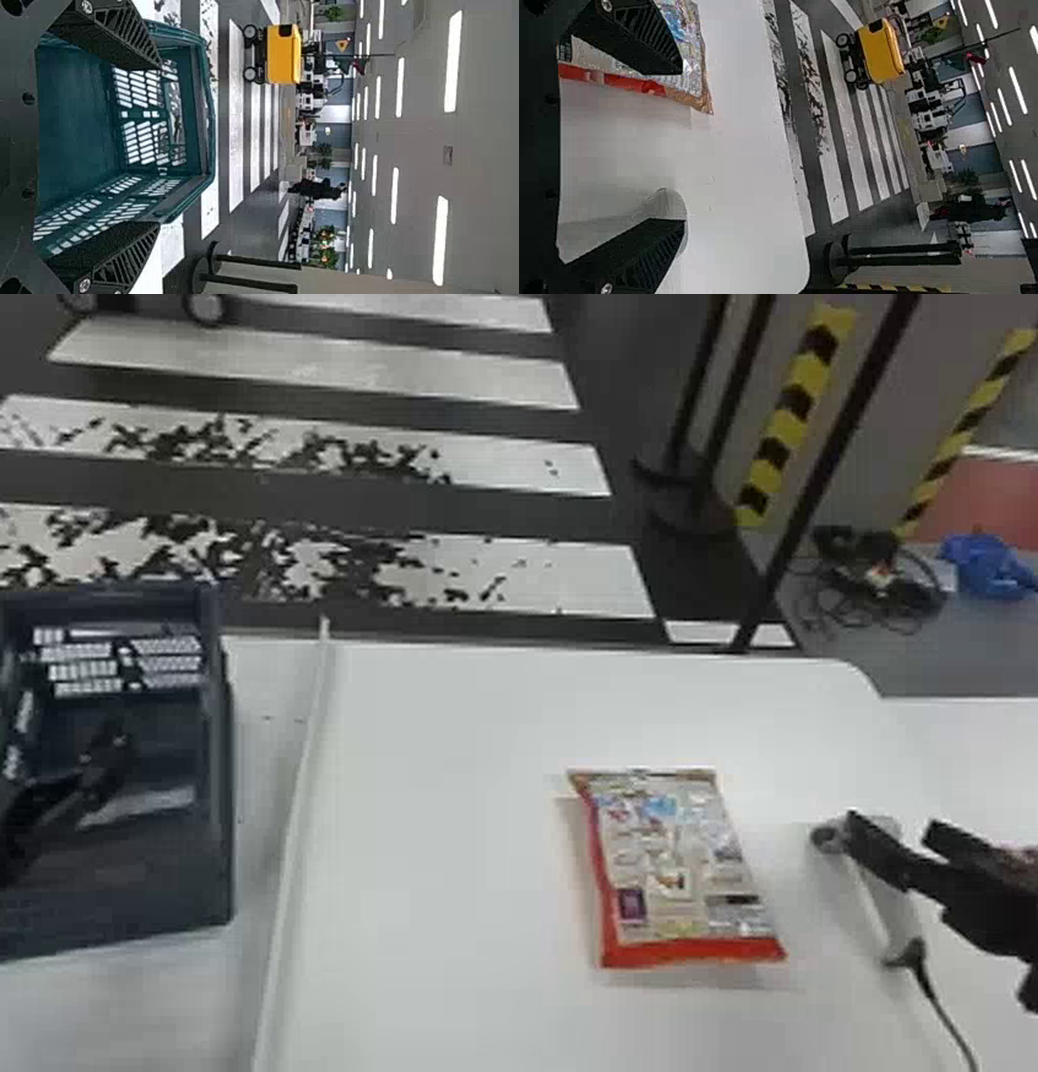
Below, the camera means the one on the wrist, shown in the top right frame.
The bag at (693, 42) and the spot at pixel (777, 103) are 10.2 in apart.
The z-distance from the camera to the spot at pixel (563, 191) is 9.2 in.
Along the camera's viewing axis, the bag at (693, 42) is 13.2 in out.
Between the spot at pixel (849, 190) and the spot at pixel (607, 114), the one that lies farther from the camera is the spot at pixel (849, 190).
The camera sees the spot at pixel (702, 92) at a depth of 13.5 in.
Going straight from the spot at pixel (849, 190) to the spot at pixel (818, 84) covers 46.4 in.
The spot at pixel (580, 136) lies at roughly 10.0 in from the camera.
